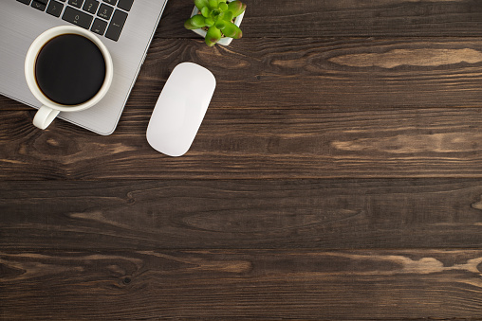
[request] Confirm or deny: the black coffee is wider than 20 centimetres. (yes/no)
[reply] No.
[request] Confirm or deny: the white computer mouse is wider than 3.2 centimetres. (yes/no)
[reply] Yes.
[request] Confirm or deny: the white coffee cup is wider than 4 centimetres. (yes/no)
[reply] Yes.
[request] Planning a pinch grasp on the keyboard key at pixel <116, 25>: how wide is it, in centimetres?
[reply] 1.4
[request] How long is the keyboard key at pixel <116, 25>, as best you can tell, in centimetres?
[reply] 3.4
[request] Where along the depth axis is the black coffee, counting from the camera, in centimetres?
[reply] 56.4
